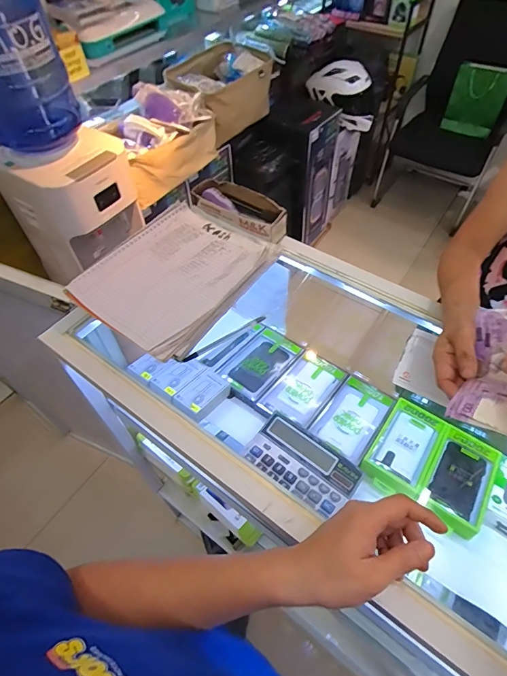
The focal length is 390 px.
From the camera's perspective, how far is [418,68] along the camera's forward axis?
220.9 centimetres

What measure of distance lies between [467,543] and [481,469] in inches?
5.22

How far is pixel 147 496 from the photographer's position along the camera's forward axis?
1501 mm

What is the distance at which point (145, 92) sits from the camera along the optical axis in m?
1.36

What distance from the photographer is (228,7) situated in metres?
1.78

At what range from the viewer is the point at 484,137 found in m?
2.16

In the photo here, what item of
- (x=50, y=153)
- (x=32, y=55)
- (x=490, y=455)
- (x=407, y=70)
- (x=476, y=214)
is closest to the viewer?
(x=476, y=214)

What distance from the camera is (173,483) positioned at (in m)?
1.16

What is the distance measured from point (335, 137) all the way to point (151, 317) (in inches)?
68.25

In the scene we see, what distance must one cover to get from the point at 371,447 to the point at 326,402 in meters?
0.12

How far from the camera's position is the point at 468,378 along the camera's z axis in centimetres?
43.1

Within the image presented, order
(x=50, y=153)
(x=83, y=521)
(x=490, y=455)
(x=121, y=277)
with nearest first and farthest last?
(x=121, y=277) → (x=490, y=455) → (x=50, y=153) → (x=83, y=521)

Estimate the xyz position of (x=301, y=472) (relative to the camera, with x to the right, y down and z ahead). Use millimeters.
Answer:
(81, 227, 661)

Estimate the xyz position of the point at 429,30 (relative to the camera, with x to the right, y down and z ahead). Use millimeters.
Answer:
(946, -1656, 2109)

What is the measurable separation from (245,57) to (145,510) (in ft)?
6.16

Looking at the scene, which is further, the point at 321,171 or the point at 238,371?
the point at 321,171

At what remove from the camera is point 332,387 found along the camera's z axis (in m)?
0.81

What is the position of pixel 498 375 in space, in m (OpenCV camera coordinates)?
(0.273, 0.042, 0.436)

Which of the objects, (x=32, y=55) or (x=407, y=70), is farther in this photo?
(x=407, y=70)

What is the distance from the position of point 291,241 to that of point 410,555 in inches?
20.48

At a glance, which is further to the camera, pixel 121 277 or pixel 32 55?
pixel 32 55

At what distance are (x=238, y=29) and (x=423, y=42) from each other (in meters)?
1.04

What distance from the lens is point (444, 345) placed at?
1.528 ft
